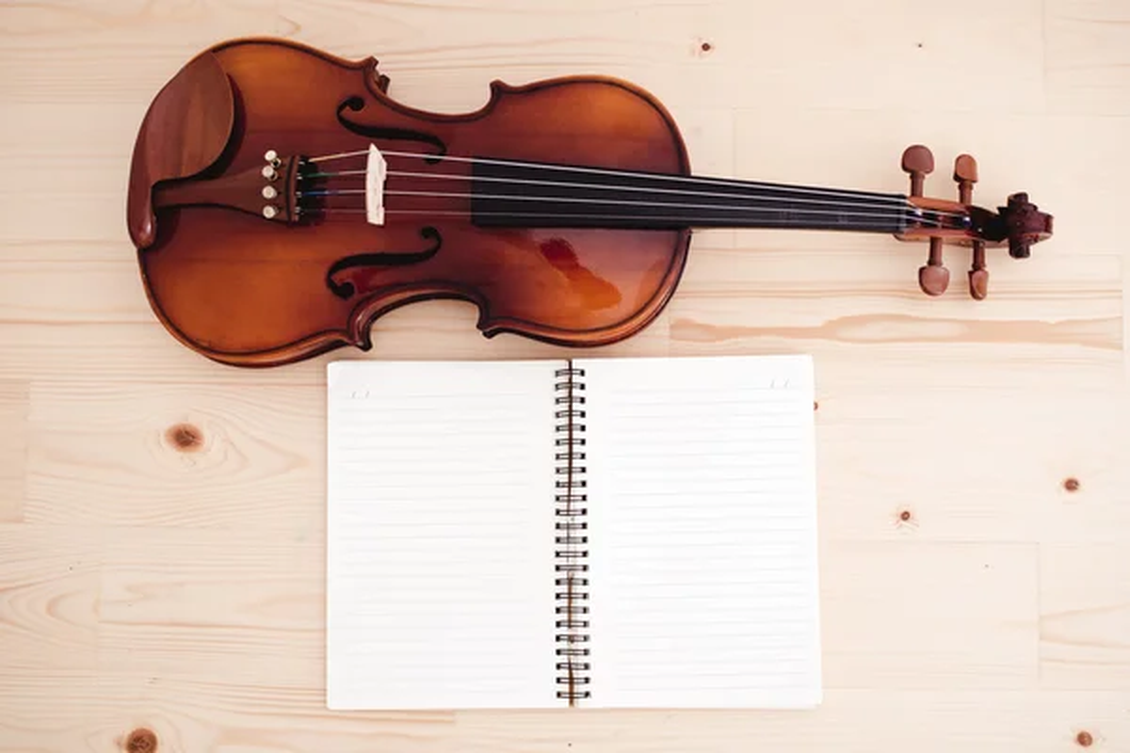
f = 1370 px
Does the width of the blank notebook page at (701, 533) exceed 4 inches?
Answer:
yes
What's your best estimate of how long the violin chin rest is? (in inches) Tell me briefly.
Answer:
Probably 4.6 inches.
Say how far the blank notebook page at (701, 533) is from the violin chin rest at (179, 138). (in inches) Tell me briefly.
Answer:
Roughly 15.7 inches.
